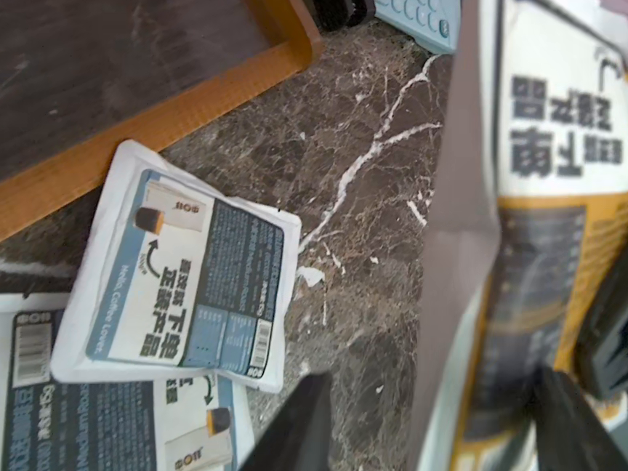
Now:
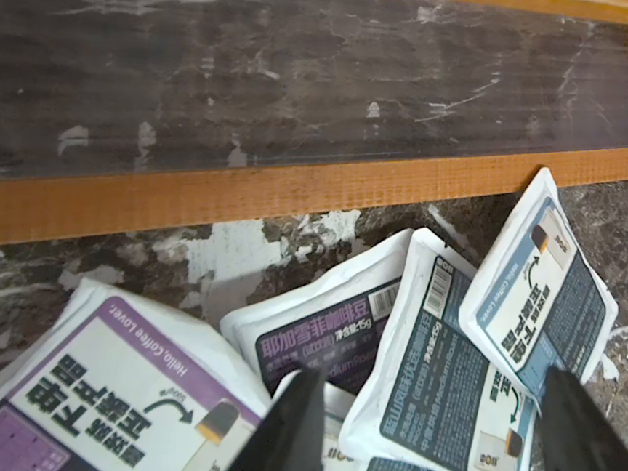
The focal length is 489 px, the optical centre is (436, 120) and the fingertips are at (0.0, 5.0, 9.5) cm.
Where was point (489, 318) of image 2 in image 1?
[107, 343]
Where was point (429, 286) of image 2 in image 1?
[14, 356]
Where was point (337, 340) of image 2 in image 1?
out of view
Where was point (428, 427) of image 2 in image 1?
out of view
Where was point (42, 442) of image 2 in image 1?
out of view
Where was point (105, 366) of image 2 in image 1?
out of view
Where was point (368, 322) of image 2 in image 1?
out of view
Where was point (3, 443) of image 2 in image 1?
out of view
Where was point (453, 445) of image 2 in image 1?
out of view
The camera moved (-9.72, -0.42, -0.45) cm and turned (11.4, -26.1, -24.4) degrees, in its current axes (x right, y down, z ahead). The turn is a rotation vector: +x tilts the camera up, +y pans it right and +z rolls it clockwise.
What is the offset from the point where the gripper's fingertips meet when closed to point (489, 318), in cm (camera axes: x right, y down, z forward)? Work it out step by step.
Match in image 1: (107, 343)
Lens distortion: small
Without the rotation = (107, 343) rotated by (-11.4, 26.1, 24.4) degrees = (281, 311)
Disparity in x = 281 - 489 = -208 px
Pixels from centre = 281 - 436 = -155 px
Depth = (focal length * move right - pixels from centre * move ahead) / disparity = (489 * (-9.72) - (-155) * (-0.45)) / (-208) = (-4753.08 - 69.75) / (-208) = -4822.83 / (-208) = 23.2 cm
Right of the camera: about 2.5 cm
Down from the camera: about 8.8 cm
Offset = (right, down, depth) - fingertips = (2.5, 8.8, 23.2) - (0.0, 5.0, 9.5) = (2.5, 3.8, 13.7) cm
Is that point where the fingertips would close? no
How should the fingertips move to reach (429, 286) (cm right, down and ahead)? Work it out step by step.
Match in image 1: (14, 356)
Lens distortion: small
Without the rotation = (14, 356) rotated by (-11.4, 26.1, 24.4) degrees = (226, 280)
Disparity in x = 226 - 429 = -203 px
Pixels from centre = 226 - 436 = -210 px
Depth = (focal length * move right - pixels from centre * move ahead) / disparity = (489 * (-9.72) - (-210) * (-0.45)) / (-203) = (-4753.08 - 94.5) / (-203) = -4847.58 / (-203) = 23.9 cm
Right of the camera: about -0.3 cm
Down from the camera: about 7.5 cm
Offset = (right, down, depth) - fingertips = (-0.3, 7.5, 23.9) - (0.0, 5.0, 9.5) = (-0.3, 2.5, 14.4) cm
Is that point where the fingertips would close? no
